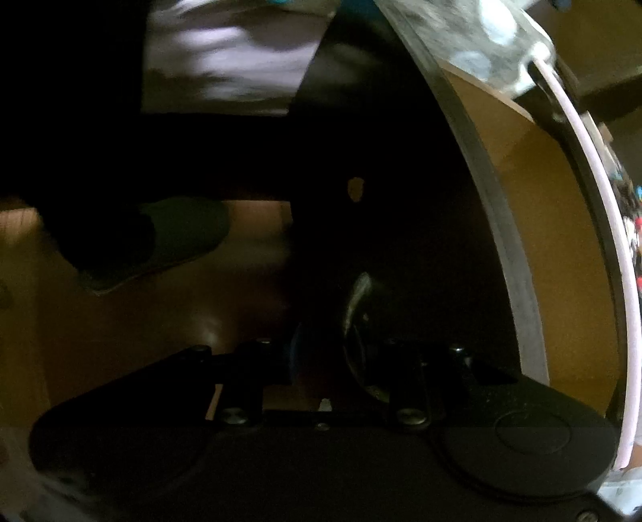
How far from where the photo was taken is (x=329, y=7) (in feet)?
0.613

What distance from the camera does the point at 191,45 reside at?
18.9cm

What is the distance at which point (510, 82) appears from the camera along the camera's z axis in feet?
1.010

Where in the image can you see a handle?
[362,288]

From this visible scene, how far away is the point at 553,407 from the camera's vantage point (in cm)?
4.8

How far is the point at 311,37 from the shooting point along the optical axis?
8.66 inches

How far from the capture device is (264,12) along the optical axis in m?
0.182

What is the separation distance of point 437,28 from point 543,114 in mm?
147

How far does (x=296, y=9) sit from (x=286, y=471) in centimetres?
28.8

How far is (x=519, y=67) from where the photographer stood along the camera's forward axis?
11.43 inches

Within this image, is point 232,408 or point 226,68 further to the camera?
point 226,68

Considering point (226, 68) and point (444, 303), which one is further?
point (226, 68)

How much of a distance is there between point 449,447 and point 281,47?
299mm

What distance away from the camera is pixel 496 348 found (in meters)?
0.084

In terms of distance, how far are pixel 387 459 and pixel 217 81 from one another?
30.1 cm

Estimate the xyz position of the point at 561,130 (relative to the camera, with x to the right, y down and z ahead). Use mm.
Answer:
(230, -128, 198)

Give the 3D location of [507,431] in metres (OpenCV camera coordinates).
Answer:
(0.037, 0.034, 0.045)

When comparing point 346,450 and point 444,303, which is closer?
point 346,450
